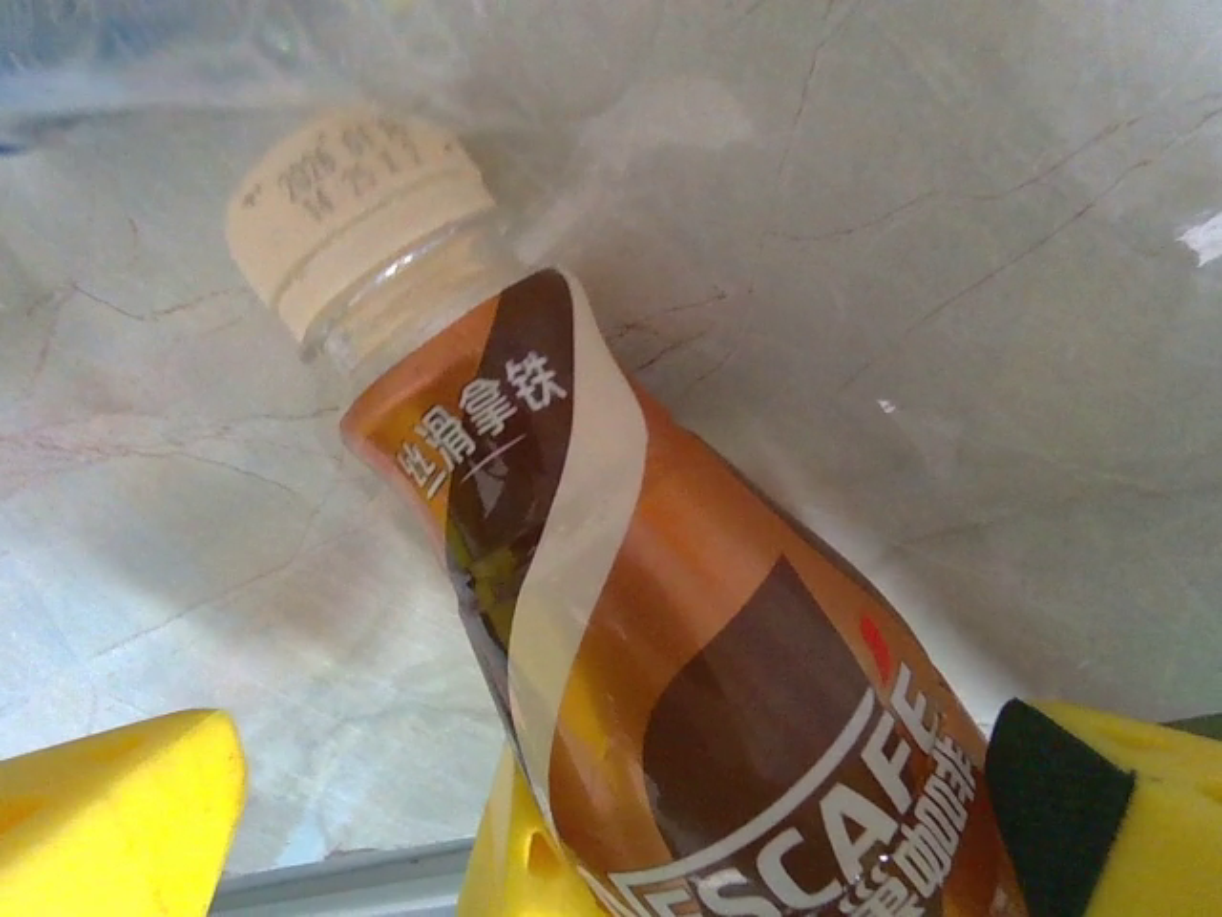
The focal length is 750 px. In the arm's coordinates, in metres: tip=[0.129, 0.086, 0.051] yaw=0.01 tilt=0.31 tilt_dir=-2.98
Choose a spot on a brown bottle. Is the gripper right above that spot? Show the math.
Brown bottle: at (739, 736)
Where the gripper would land: (690, 543)
Offset right in the image ≈ 0.015 m
Offset up in the image ≈ 0.012 m (measured in the arm's xy plane; from this camera angle, the point appears below the landing spot)
Image right, in the arm's axes = (cos(yaw), sin(yaw)) = (cos(0.01), sin(0.01)) = (1.000, 0.010)
Image up, in the arm's axes = (-sin(yaw), cos(yaw)) = (-0.010, 1.000)
Move = offset right * image right + offset up * image up = 0.015 * (1.000, 0.010) + 0.012 * (-0.010, 1.000) = (0.015, 0.012) m
New position = tip + move = (0.129, 0.086) + (0.015, 0.012) = (0.144, 0.098) m
Distance to move = sqrt(0.015^2 + 0.012^2) = 0.019 m
Lined up (within 0.02 m)? 0.019 < 0.02, so yes
